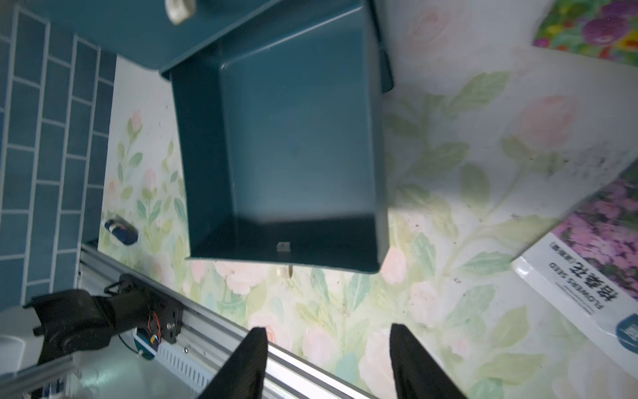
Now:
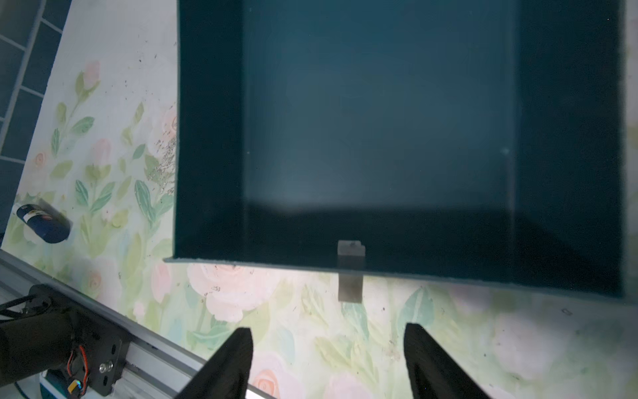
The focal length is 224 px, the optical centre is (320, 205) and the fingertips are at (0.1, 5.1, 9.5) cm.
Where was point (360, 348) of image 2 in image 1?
[324, 309]
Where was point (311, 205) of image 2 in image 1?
[274, 217]
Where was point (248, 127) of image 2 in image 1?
[232, 169]
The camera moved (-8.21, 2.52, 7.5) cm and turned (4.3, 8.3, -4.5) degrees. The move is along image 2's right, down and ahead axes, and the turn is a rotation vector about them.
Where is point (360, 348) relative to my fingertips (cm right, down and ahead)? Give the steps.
In image 1: (324, 309)
Lens distortion: small
With the camera's turn undone = (324, 309) rotated by (-4.3, -8.3, 4.5) degrees = (282, 330)
Disparity in x = 282 - 360 = -78 px
Pixels from centre = 282 - 320 = -38 px
Depth = (focal length × move right - pixels from centre × move ahead) / disparity = (224 × (-8.21) - (-38) × 7.5) / (-78) = (-1839.04 - (-285)) / (-78) = -1554.04 / (-78) = 19.9 cm
Right of the camera ≈ 3.5 cm
Down from the camera ≈ 11.8 cm
From the fingertips = (right, down, depth) - fingertips = (3.5, 11.8, 19.9) - (0.1, 5.1, 9.5) = (3.4, 6.7, 10.4) cm
Between the fingers? no
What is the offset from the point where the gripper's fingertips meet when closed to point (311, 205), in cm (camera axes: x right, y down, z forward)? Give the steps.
In image 1: (274, 217)
Lens distortion: small
With the camera's turn undone = (274, 217) rotated by (-4.3, -8.3, 4.5) degrees = (237, 230)
Disparity in x = 237 - 311 = -74 px
Pixels from centre = 237 - 320 = -83 px
Depth = (focal length × move right - pixels from centre × move ahead) / disparity = (224 × (-8.21) - (-83) × 7.5) / (-74) = (-1839.04 - (-622.5)) / (-74) = -1216.54 / (-74) = 16.4 cm
Right of the camera = (x - centre x) × depth / focal length = (311 - 320) × 16.4 / 224 = -0.7 cm
Down from the camera = (y - centre y) × depth / focal length = (205 - 205) × 16.4 / 224 = 0.0 cm
From the fingertips = (right, down, depth) - fingertips = (-0.7, 0.0, 16.4) - (0.1, 5.1, 9.5) = (-0.8, -5.1, 6.9) cm
Between the fingers? no
